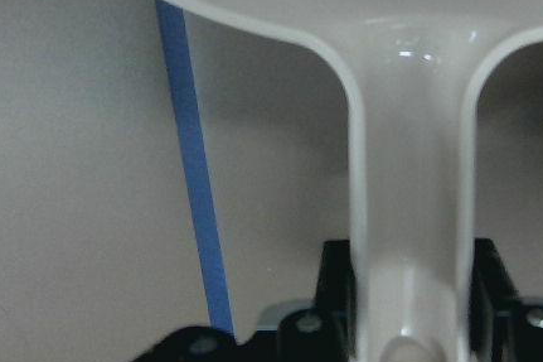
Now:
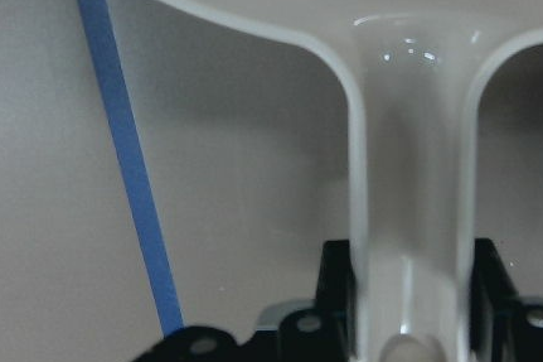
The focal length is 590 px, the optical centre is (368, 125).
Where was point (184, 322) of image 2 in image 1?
[237, 319]
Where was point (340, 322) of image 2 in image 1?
on the gripper
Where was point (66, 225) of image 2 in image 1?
[127, 222]
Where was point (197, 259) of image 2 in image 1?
[251, 256]
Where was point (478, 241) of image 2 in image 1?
on the gripper
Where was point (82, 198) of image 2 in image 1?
[144, 196]
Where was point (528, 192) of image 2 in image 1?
out of view
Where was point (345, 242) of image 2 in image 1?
on the gripper
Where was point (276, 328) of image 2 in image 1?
on the gripper
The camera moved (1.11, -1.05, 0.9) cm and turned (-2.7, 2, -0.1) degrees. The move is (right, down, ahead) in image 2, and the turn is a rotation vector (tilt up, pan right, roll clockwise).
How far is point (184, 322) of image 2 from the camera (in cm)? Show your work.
Match in image 1: (237, 319)
Lens distortion: small
Corrected for the turn = (237, 319) rotated by (2.7, -2, 0.1) degrees = (217, 290)
Shift in x = 217 − 184 = 33 px
Pixels from centre = 217 − 368 = -151 px
Depth = (focal length × move right − pixels from centre × move ahead) / shift = (590 × 1.11 − (-151) × 0.9) / 33 = (654.9 − (-135.9)) / 33 = 790.8 / 33 = 24.0 cm
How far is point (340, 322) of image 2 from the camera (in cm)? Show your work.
Match in image 1: it moves with the camera, so can't triangulate
Estimated depth ≈ 11.8 cm
